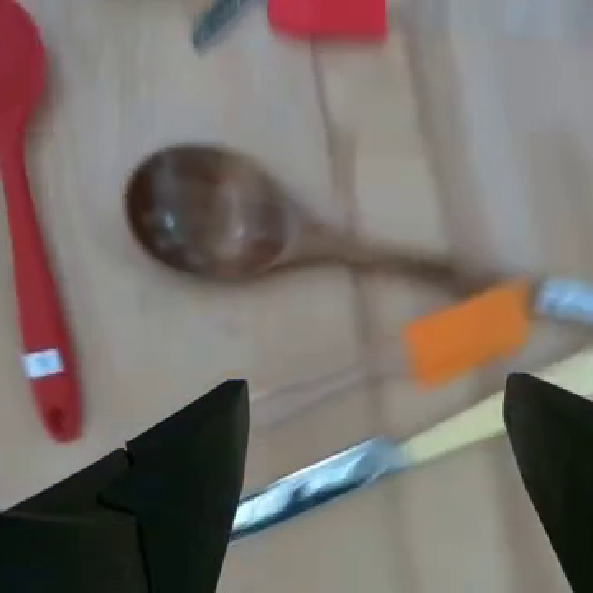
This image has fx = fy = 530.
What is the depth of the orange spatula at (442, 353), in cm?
23.8
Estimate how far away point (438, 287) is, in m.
0.244
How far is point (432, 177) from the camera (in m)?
0.255
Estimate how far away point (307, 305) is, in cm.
23.7
